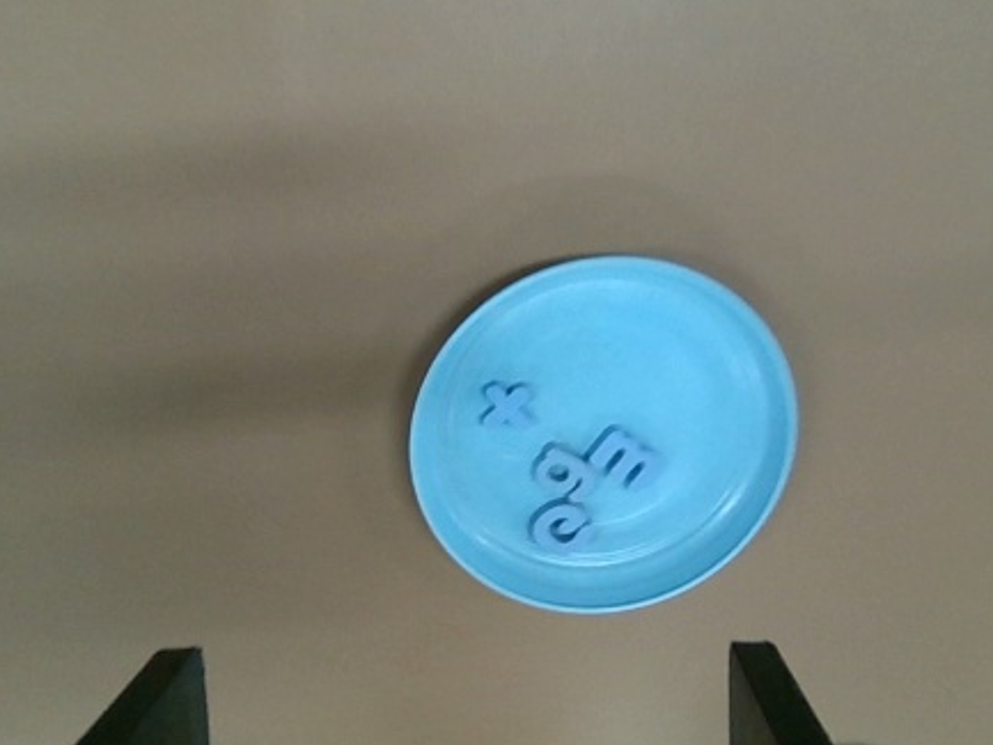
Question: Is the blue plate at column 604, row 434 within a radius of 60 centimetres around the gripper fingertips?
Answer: yes

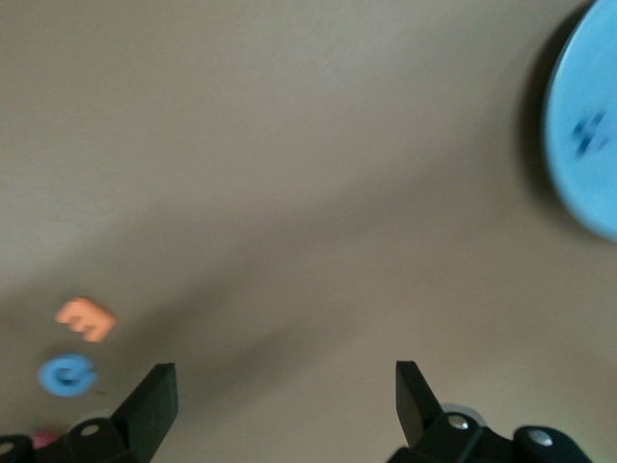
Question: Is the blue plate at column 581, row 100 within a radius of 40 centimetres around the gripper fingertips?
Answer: yes

